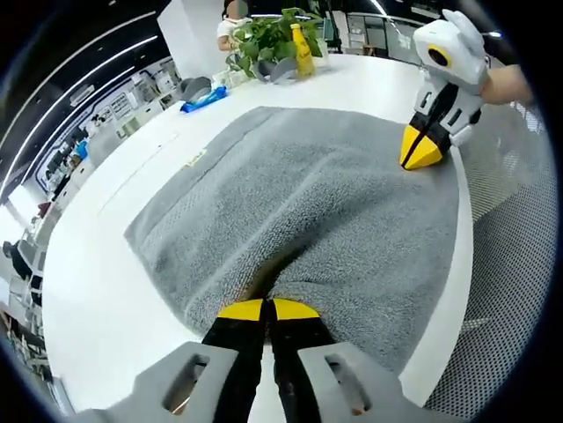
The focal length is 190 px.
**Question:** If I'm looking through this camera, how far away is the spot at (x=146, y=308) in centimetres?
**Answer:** 13.3 cm

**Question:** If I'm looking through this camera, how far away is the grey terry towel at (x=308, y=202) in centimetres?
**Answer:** 13.8 cm

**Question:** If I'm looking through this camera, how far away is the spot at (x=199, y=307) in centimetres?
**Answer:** 11.2 cm

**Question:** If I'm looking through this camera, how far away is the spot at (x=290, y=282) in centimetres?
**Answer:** 11.6 cm

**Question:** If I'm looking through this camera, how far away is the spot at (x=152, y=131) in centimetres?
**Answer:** 53.6 cm

